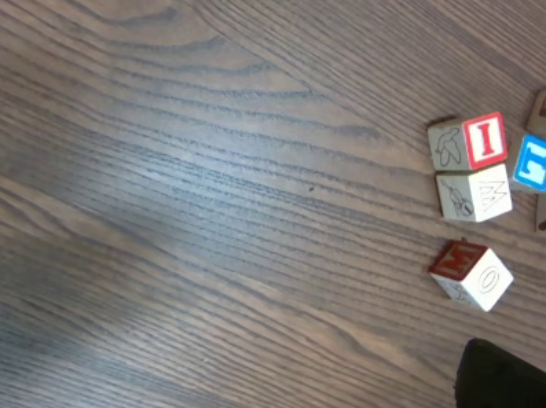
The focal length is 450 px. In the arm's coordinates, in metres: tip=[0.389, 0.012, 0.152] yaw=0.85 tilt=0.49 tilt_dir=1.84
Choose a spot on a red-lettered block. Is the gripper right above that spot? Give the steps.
Red-lettered block: pixel (469, 272)
Going straight down, the gripper lands at: (133, 251)
Offset right in the image: about 0.202 m
Offset up in the image: about -0.016 m
Image right, in the arm's axes = (cos(yaw), sin(yaw)) = (cos(0.85), sin(0.85)) = (0.660, 0.751)
Image up, in the arm's axes = (-sin(yaw), cos(yaw)) = (-0.751, 0.660)
Move = offset right * image right + offset up * image up = 0.202 * (0.660, 0.751) + (-0.016) * (-0.751, 0.660) = (0.145, 0.141) m
Target = tip + move = (0.389, 0.012) + (0.145, 0.141) = (0.534, 0.153) m
Length of the move = sqrt(0.145^2 + 0.141^2) = 0.202 m
Lined up (within 0.02 m)? 0.202 >= 0.02, so no
